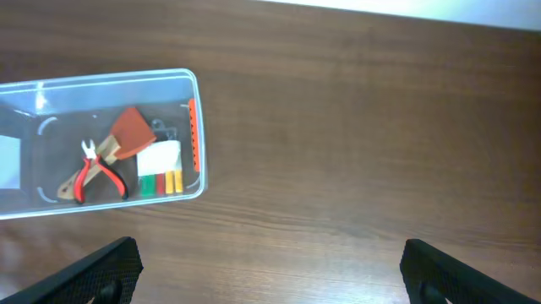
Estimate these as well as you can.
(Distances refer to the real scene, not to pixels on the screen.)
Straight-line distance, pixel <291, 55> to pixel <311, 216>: 29.3 centimetres.
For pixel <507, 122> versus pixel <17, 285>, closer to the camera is pixel <17, 285>.
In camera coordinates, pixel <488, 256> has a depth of 46.4 centimetres.
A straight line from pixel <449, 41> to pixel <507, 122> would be 18.6 centimetres long.
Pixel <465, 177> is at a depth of 48.4 centimetres.
